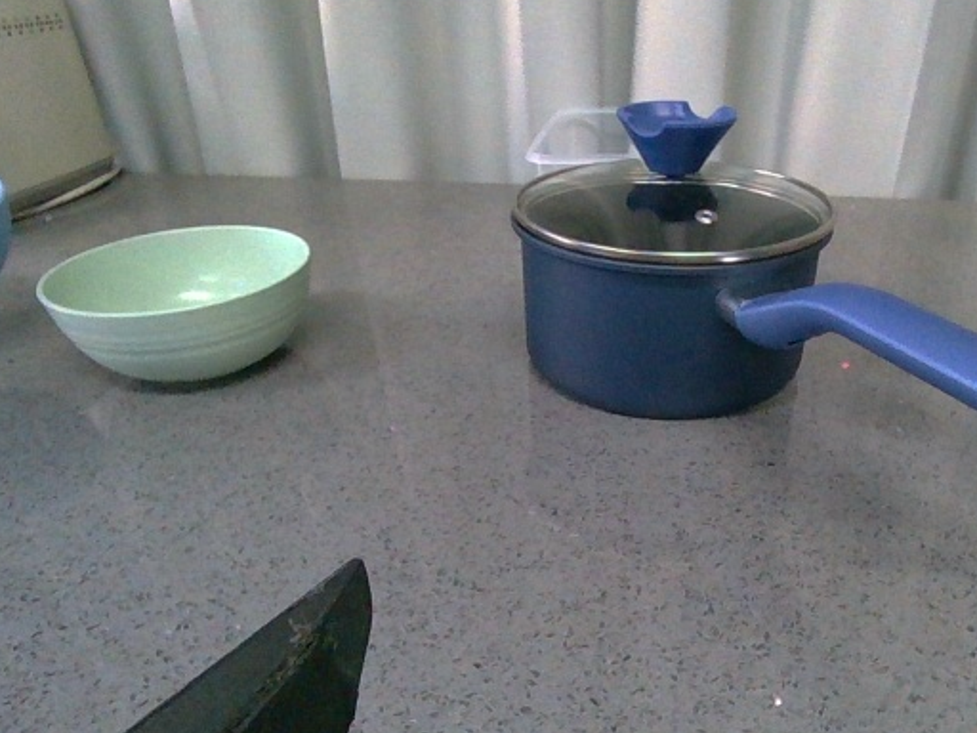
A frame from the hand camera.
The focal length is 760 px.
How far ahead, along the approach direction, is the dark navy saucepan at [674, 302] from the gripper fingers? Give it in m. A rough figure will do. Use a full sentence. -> The gripper's remaining advance to be level with the dark navy saucepan at [674, 302] is 0.26 meters.
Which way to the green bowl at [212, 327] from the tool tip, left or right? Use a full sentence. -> Relative to the gripper, the green bowl at [212, 327] is on the left.
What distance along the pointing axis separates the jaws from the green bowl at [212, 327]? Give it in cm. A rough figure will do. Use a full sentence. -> Moving straight along its axis, the tool tip reaches the level of the green bowl at [212, 327] after 27 centimeters.
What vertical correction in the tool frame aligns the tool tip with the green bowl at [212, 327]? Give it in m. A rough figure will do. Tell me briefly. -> Shift 0.08 meters down.
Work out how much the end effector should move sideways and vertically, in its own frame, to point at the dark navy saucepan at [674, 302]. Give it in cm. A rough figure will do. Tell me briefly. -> It's 2 centimeters right and 6 centimeters down.
